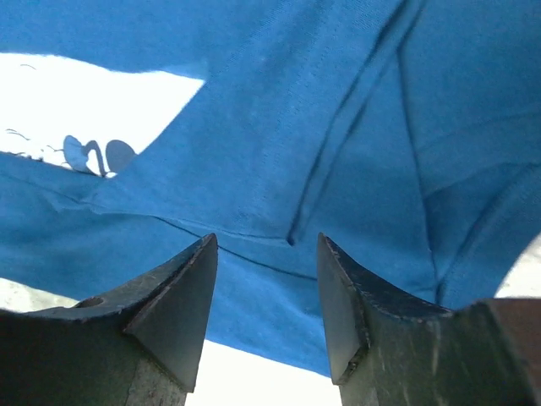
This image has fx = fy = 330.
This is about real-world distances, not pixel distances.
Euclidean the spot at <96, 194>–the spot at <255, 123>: 4.5 inches
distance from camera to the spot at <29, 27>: 7.6 inches
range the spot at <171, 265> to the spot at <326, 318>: 2.2 inches
